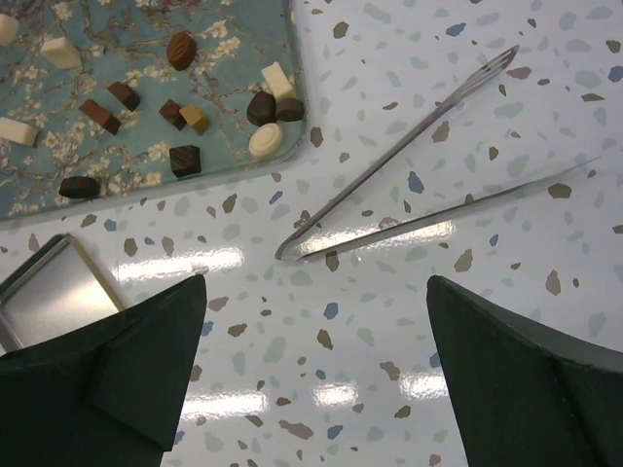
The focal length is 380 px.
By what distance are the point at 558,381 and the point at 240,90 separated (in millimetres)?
377

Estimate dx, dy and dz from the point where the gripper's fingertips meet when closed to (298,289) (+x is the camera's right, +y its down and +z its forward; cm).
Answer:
(-1.8, 2.8, 20.2)

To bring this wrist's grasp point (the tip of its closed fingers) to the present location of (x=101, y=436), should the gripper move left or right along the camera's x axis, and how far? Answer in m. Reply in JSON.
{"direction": "left", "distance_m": 0.044}

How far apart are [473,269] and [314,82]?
0.758ft

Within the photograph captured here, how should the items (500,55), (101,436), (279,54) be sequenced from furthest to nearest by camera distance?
(279,54) → (500,55) → (101,436)

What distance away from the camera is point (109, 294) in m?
0.373

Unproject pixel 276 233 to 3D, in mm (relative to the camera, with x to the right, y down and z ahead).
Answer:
(-40, -6, 361)

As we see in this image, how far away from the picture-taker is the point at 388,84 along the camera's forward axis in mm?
363

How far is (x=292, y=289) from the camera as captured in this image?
0.352m

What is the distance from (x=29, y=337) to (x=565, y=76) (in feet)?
1.882

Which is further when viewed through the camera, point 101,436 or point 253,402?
point 253,402

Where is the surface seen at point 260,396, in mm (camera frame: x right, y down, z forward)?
(-53, 141, 344)

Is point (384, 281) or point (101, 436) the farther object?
point (384, 281)

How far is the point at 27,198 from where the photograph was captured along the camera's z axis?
40.2 centimetres

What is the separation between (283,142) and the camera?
14.45 inches

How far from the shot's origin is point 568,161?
330 millimetres

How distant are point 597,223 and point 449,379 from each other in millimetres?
281

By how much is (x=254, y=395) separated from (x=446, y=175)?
0.263m

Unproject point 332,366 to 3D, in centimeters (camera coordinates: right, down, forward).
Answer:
(1.2, 11.2, 33.8)

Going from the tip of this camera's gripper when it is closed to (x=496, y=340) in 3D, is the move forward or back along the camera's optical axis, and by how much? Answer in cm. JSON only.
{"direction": "back", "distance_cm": 5.8}

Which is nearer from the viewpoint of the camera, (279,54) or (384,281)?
(384,281)

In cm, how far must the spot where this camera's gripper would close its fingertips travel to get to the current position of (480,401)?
7.0

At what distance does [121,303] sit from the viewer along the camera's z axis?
37.2 centimetres

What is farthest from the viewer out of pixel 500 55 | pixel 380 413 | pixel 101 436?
pixel 500 55

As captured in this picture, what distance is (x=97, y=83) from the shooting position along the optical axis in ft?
1.331

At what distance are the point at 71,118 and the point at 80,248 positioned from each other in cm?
14.2

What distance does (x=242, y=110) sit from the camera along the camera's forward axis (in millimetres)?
377
